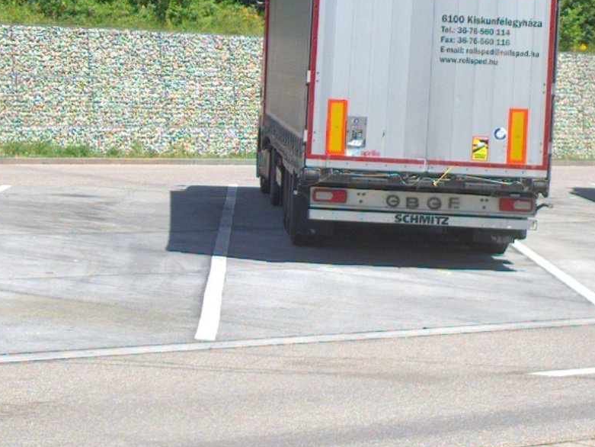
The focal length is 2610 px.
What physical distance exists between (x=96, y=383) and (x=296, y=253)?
485 inches

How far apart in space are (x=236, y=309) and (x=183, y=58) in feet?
110

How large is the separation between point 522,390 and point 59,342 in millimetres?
4312

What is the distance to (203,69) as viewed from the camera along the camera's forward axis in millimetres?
54931

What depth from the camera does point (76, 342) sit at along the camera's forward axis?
61.1 ft

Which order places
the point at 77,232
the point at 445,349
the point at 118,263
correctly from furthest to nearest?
the point at 77,232
the point at 118,263
the point at 445,349

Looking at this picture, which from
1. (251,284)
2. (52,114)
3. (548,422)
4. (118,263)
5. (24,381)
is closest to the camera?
(548,422)

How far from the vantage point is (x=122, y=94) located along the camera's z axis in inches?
2093

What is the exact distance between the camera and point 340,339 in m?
19.4

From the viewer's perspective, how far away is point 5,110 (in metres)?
51.0

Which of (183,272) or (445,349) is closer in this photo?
(445,349)

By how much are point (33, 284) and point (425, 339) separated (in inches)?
183

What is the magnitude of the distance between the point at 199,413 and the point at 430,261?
543 inches

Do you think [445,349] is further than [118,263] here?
No

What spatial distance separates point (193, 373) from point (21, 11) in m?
37.1

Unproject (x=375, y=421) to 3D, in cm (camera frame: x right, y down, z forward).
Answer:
(40, 102, 1351)

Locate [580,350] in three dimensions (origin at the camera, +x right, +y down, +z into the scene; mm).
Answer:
(2030, 901, 18720)

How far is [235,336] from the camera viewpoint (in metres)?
19.5

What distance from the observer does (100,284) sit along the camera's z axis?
23.1 metres

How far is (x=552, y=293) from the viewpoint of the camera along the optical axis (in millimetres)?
24311

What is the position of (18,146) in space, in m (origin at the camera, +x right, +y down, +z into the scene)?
(-5.37, -1.48, 50.14)

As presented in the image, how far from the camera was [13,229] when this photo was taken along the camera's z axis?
96.7 feet
